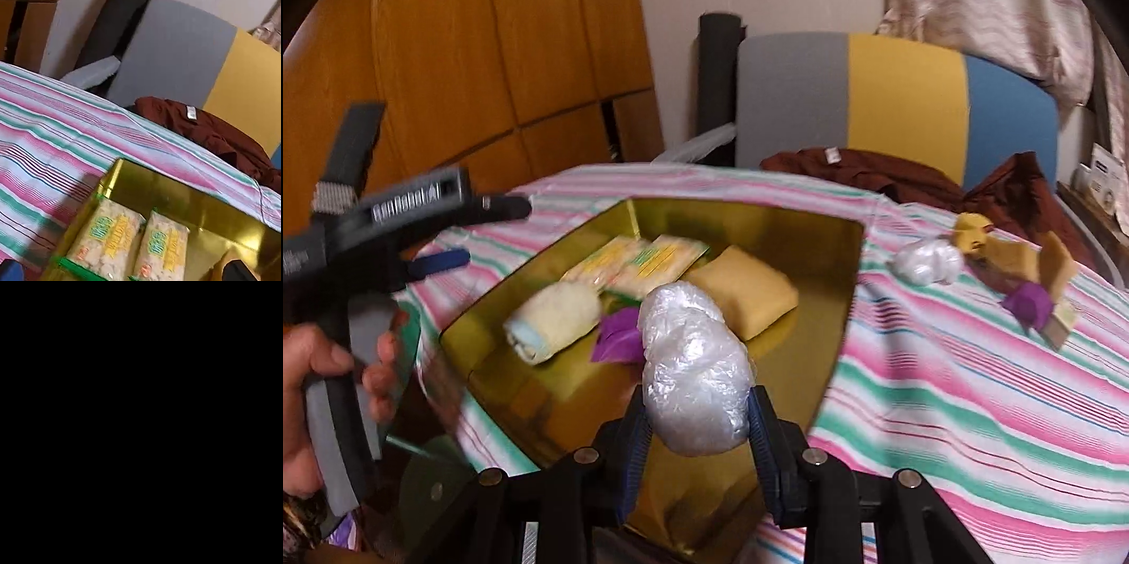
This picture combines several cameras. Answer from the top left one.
From the camera's point of view, which is nearer: the brown garment @ column 229, row 136 or pixel column 49, row 56?
(a) the brown garment @ column 229, row 136
(b) pixel column 49, row 56

a

What is the true 3D distance from the brown garment @ column 229, row 136 to pixel column 238, row 29?
(a) 0.108 metres
(b) 0.051 metres
(c) 0.225 metres
(d) 0.472 metres

d

Where along the depth axis is the gold tin @ column 258, row 226, counting from the camera?
(a) 0.293 metres
(b) 0.183 metres

a

Which of the two, pixel column 155, row 103 or pixel column 100, row 175, is further from the camera?
(a) pixel column 155, row 103
(b) pixel column 100, row 175

a

Find the distance between pixel column 178, row 188 and the camera.
(a) 0.487 metres
(b) 0.299 metres

b

Which sits in front relative to the camera, pixel column 238, row 29 or pixel column 89, row 24?
(a) pixel column 238, row 29
(b) pixel column 89, row 24

a

From this vantage point, how far off is pixel column 277, row 34?
(a) 1.026 metres
(b) 1.576 metres

a

How far would I have to move to get from the gold tin @ column 258, row 226 to pixel column 100, row 175 in a straight line?
(a) 0.476 metres
(b) 2.144 metres
(c) 1.011 metres
(d) 0.225 metres

d

